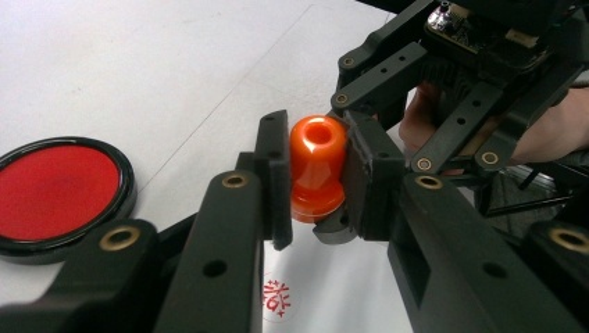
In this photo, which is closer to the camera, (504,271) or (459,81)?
(504,271)

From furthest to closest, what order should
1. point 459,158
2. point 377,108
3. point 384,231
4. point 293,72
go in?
point 293,72 → point 377,108 → point 459,158 → point 384,231

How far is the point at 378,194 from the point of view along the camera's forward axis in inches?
3.08

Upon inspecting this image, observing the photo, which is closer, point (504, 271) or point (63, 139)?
point (504, 271)

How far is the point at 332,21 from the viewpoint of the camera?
35.3cm

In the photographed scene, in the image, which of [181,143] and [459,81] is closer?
[459,81]

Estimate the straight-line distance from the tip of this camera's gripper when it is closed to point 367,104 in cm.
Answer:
5.3

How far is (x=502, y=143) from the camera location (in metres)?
0.110

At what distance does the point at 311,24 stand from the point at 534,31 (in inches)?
10.38

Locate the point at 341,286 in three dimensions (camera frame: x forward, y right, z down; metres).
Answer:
(0.158, 0.024, 0.063)

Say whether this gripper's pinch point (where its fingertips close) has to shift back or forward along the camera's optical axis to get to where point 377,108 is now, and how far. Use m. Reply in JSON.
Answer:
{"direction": "forward", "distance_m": 0.040}

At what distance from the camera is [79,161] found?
0.521ft

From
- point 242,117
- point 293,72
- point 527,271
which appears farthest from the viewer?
point 293,72

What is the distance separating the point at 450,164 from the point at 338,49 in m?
0.235

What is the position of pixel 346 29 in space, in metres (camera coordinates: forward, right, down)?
(0.347, 0.060, -0.158)

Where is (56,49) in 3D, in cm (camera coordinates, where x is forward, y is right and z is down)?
(22.7, -18.1, -8.9)

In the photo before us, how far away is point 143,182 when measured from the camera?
0.173 metres

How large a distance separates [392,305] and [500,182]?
1249mm

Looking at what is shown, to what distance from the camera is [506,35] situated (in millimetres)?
118

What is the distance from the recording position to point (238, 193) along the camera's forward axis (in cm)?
6.8

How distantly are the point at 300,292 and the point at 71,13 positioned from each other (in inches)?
11.70

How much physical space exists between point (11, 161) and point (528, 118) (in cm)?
23.1

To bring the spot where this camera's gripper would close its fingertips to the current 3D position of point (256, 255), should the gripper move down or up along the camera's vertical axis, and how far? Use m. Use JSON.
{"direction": "down", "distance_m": 0.020}

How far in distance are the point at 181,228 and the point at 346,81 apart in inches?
4.27

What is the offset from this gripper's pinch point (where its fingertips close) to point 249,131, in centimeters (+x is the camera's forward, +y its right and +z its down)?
(10.7, -3.7, -2.1)

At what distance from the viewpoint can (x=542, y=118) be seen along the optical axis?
13.9cm

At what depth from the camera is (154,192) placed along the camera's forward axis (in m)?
0.170
